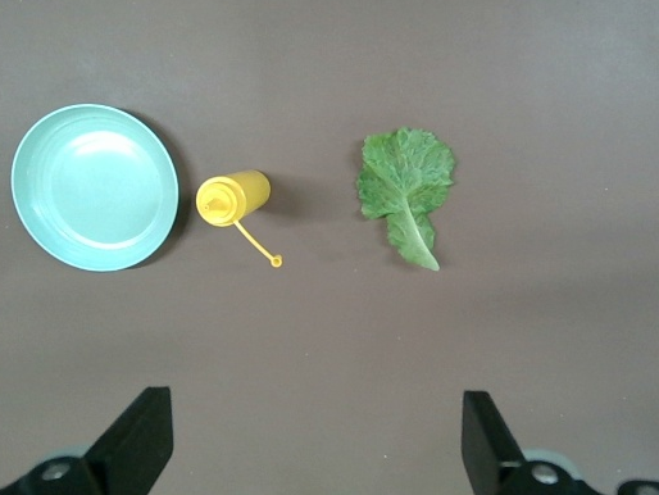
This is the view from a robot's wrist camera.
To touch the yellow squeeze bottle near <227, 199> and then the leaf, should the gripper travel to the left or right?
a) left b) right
b
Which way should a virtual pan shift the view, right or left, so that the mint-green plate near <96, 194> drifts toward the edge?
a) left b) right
b
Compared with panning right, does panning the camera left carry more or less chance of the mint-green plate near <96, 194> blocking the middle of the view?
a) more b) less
a
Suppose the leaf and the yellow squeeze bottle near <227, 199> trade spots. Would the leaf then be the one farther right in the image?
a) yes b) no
b
